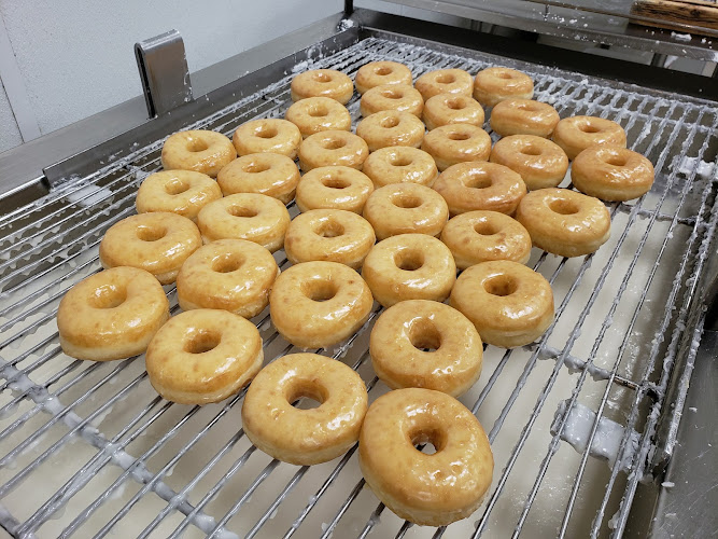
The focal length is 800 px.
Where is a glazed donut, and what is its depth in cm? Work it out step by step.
Pixel: (419, 470)
Opposite edges: (377, 399), (473, 512)
Apparent size = √((473 − 377)² + (512 − 399)²) = 148 px
Real size ≈ 9.0 cm
Distance = focal length × real size ÷ apparent size = 800 × 9.0 ÷ 148 = 48.6 cm
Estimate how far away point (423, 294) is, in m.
0.601
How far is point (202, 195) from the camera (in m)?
0.681
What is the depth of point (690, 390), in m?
0.530
